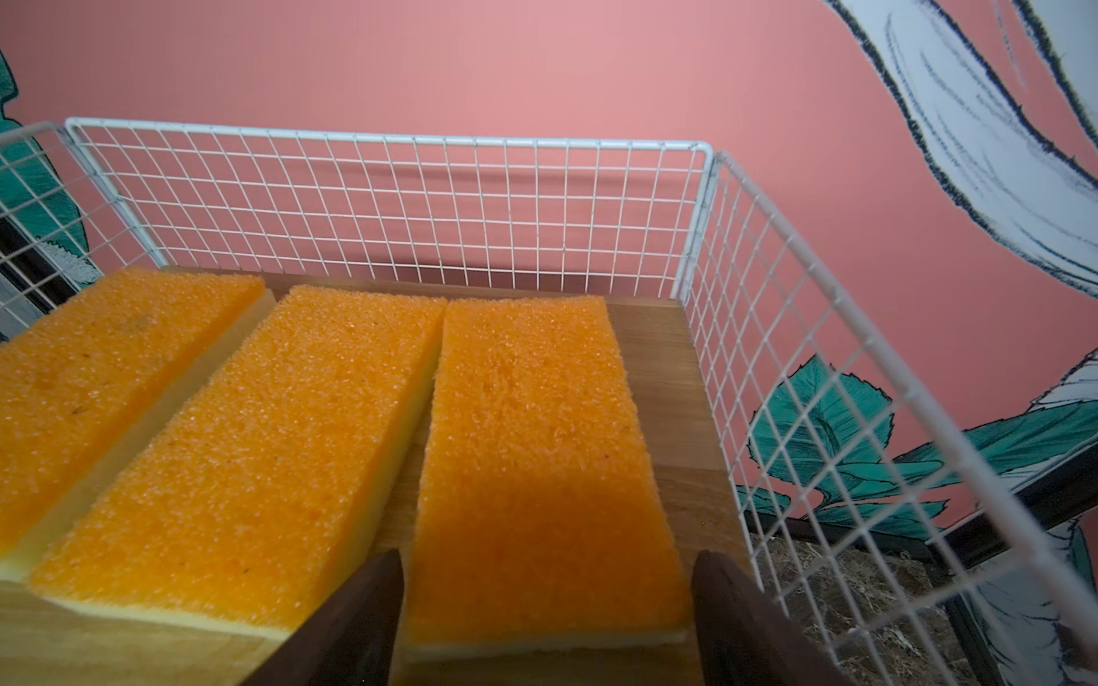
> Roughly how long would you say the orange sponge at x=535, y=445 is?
10.9 cm
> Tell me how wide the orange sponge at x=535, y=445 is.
6.5 cm
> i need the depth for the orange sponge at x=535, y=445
11.3 cm
